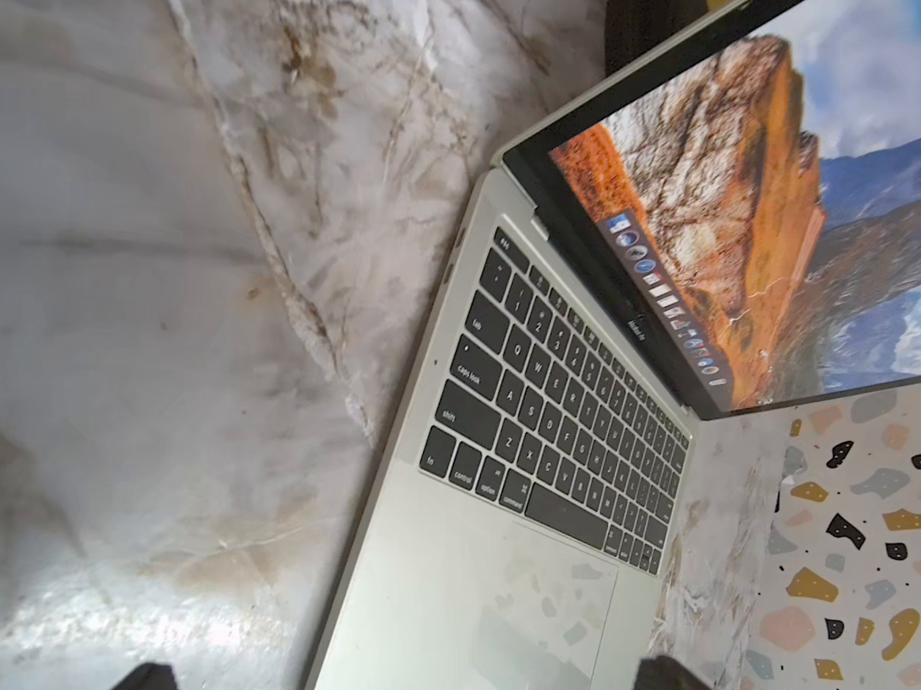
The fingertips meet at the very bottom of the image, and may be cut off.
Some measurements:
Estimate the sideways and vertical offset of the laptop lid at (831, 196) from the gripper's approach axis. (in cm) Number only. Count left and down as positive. [-16.9, -6.9]
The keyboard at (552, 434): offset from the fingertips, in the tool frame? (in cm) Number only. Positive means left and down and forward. [-7.4, 3.9, 15.7]
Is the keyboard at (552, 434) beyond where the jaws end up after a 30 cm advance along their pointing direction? no
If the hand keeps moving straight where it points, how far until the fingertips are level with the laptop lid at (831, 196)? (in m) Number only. 0.149
